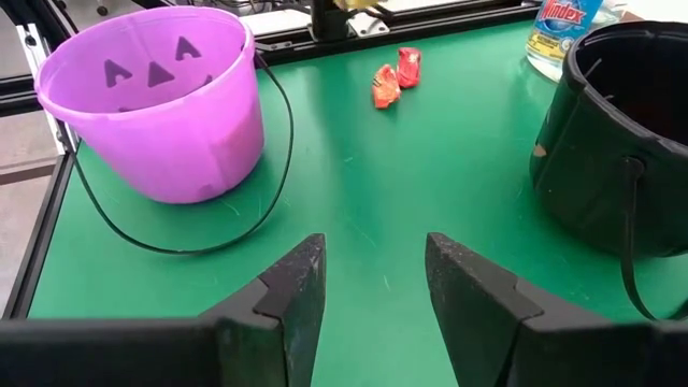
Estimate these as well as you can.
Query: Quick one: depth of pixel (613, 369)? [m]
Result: About 0.041 m from the camera.
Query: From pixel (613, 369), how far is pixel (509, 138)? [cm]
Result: Looks like 40.9 cm.
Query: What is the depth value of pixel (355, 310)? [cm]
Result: Roughly 28.5 cm.
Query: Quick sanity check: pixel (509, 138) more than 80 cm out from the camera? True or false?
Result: false
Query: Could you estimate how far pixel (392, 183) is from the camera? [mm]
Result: Looks like 370 mm.
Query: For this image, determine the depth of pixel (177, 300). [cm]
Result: Somewhere near 29.6 cm.
